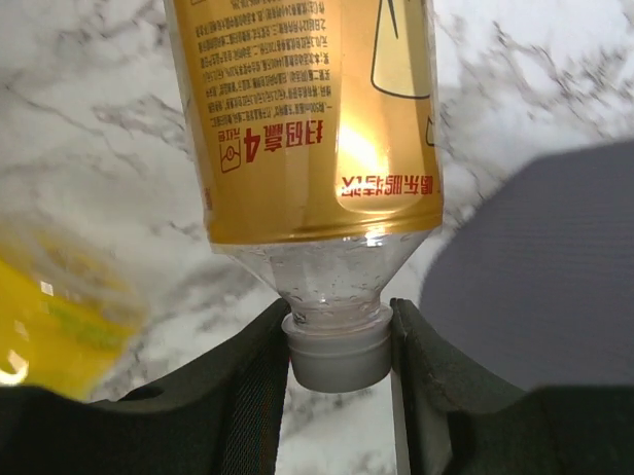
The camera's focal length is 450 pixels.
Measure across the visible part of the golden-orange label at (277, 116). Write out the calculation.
Physical size ≈ 5.6 cm
Opposite edges: (189, 124), (430, 104)
Size in pixels = √((430 - 189)² + (124 - 104)²) = 242 px
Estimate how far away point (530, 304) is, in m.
0.213
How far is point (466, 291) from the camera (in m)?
0.257
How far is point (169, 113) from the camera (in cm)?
21.7
